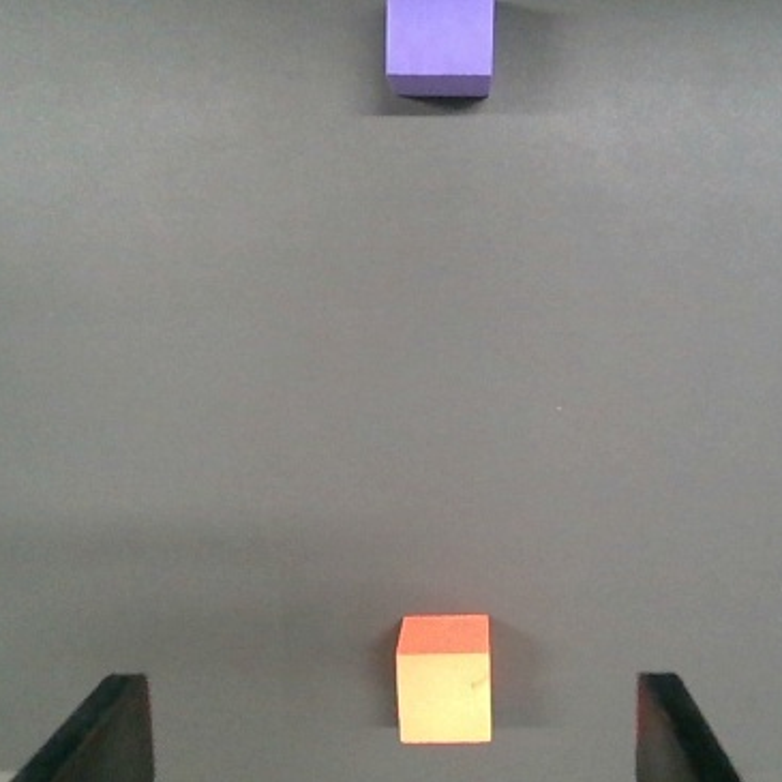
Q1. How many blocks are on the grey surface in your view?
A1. Two blocks

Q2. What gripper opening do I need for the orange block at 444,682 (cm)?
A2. around 6.2 centimetres

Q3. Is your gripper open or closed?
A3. Your gripper is open, with its two fingers spread wide apart.

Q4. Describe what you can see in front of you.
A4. Two dark gripper fingers are at the bottom corners over a plain grey surface, with an orange block with a pale yellowish face between them and a purple block at the top edge.

